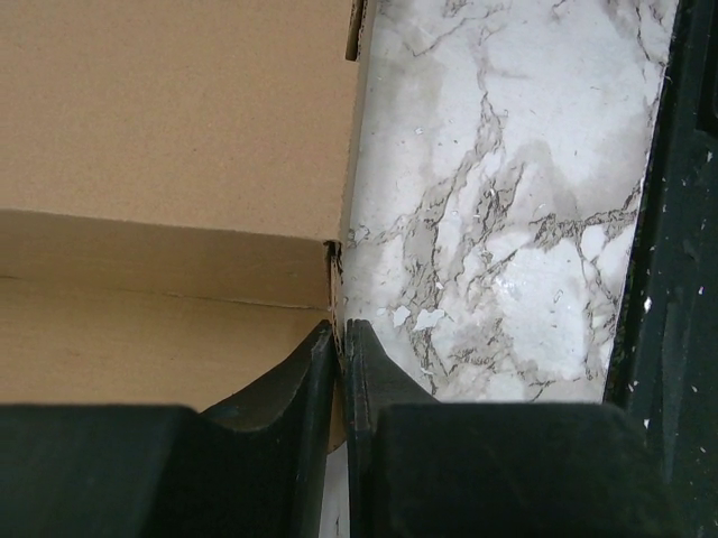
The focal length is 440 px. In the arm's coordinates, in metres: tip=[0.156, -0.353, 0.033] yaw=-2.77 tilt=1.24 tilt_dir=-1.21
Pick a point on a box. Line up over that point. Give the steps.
Box: at (181, 135)
Spot straight below the gripper: (342, 342)
Error right in the image: about -0.046 m
Error up in the image: about 0.045 m
Image right, in the arm's axes = (cos(yaw), sin(yaw)) = (cos(-2.77), sin(-2.77)) = (-0.932, -0.363)
Image up, in the arm's axes = (-sin(yaw), cos(yaw)) = (0.363, -0.932)
Move = error right * image right + error up * image up = -0.046 * (-0.932, -0.363) + 0.045 * (0.363, -0.932) = (0.059, -0.025) m
New position = tip + move = (0.156, -0.353) + (0.059, -0.025) = (0.215, -0.378) m
Length of the move = sqrt(0.059^2 + (-0.025)^2) = 0.064 m
Already lined up (within 0.02 m)? 0.064 >= 0.02, so no
